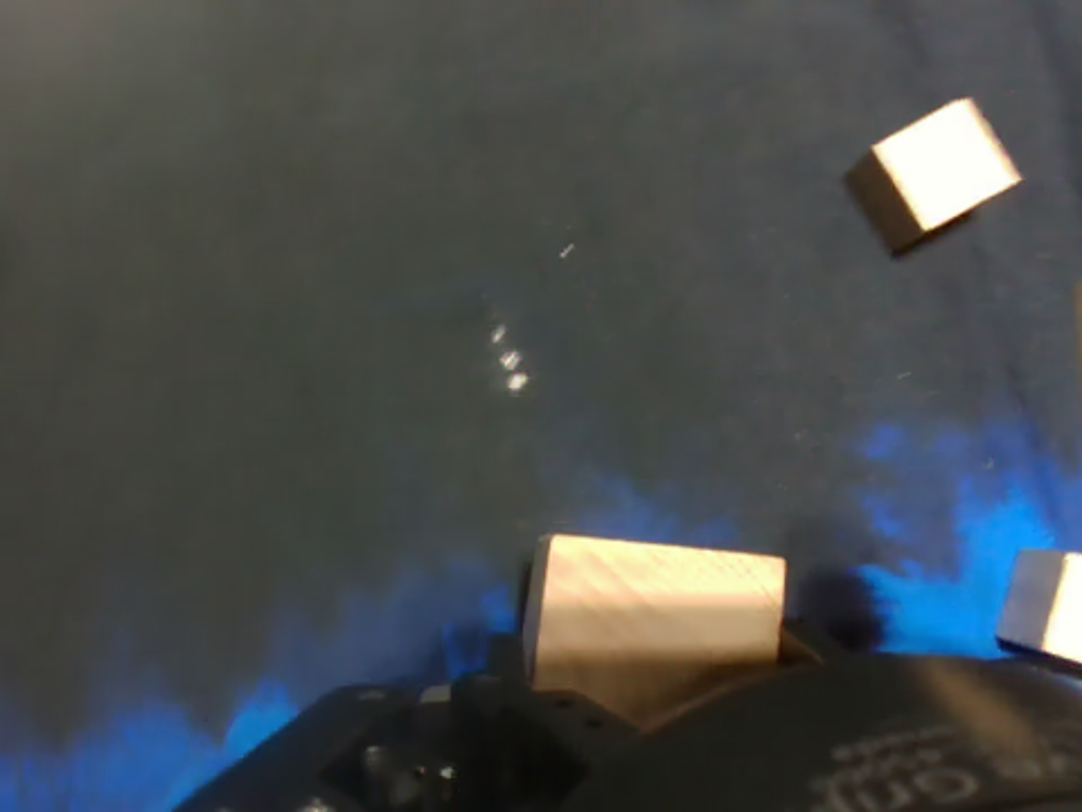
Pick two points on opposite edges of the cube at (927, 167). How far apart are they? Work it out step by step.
Real size ~ 3.0 cm
Edge pixels: (904, 130), (957, 217)
Size in the image = sqrt((957 - 904)**2 + (217 - 130)**2) = 102 px
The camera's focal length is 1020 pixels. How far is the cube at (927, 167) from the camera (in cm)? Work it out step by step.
Depth = focal length * real size / size in the image = 1020 * 3.0 / 102 = 30.0 cm
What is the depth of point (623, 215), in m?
0.332
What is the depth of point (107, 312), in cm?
33.3
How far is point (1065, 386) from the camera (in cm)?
32.5
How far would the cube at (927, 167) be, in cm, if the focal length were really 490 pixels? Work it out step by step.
Depth = focal length * real size / size in the image = 490 * 3.0 / 102 = 14.4 cm
